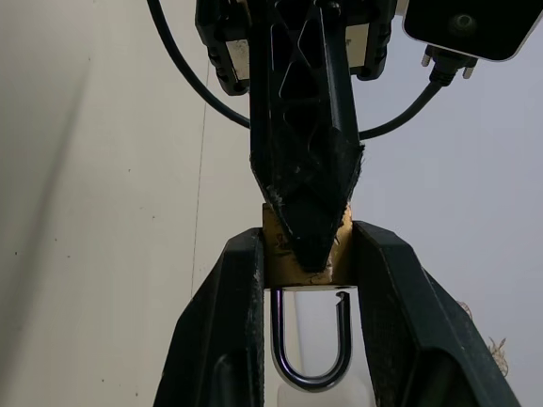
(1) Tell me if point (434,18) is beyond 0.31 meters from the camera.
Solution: no
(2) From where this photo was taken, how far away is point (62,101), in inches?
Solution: ~10.1 inches
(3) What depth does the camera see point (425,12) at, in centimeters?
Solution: ~13.0 centimeters
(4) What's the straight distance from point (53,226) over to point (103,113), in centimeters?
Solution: ~11.2 centimeters
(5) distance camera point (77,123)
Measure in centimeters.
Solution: ~26.5 centimeters
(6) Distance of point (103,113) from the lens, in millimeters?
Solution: ~294 millimeters
